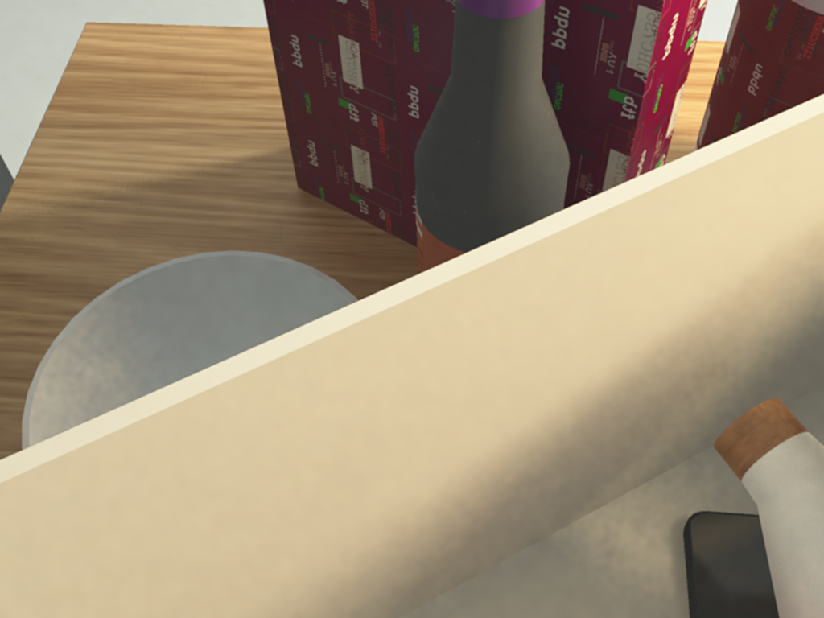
1. Quick one: pixel column 690, row 257 or pixel column 155, row 345, which is farther out from the camera?
pixel column 155, row 345
2. I want to know how far pixel column 573, row 577 is from pixel column 155, row 345. Answer in centimeters. Just the number.
22.7
3. From this vantage point, how far off is pixel column 573, row 577? Answer in centimeters. Just the number.
40.4
4. Quick check: how far is pixel column 574, row 576 from pixel column 607, row 151? Answer in centimeters. Just the number.
18.1
5. Of pixel column 716, row 108 and pixel column 574, row 576, which has the smaller depth?
pixel column 574, row 576
